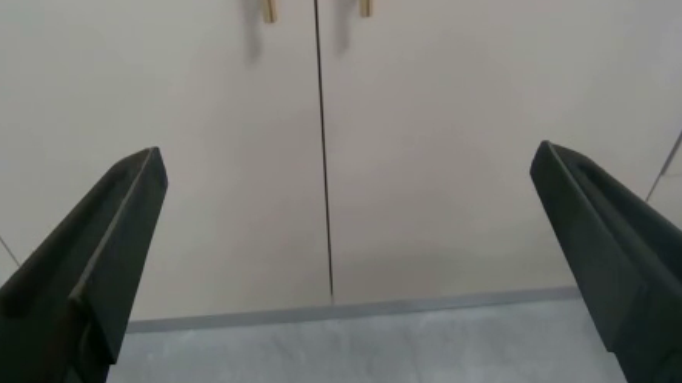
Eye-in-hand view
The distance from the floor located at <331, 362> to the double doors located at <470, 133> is 0.419 m.
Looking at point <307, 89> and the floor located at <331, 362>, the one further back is the floor located at <331, 362>.
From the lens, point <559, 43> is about 0.476 m away.
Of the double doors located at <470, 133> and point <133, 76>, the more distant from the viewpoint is the double doors located at <470, 133>.
